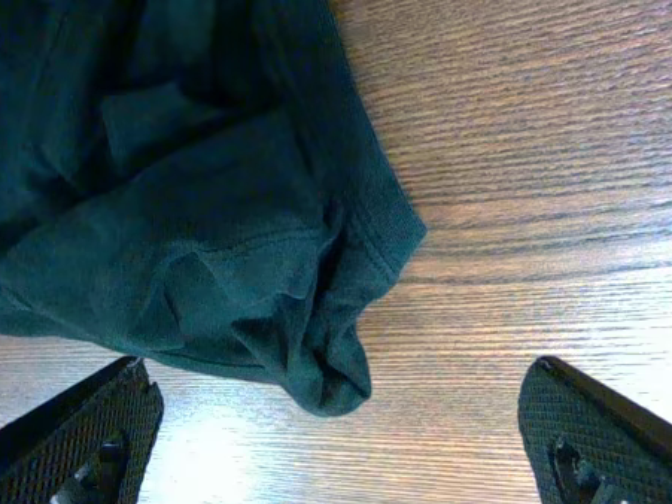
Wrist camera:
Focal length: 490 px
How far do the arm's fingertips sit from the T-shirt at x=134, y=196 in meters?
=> About 0.133 m.
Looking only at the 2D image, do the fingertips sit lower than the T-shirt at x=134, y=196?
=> Yes.
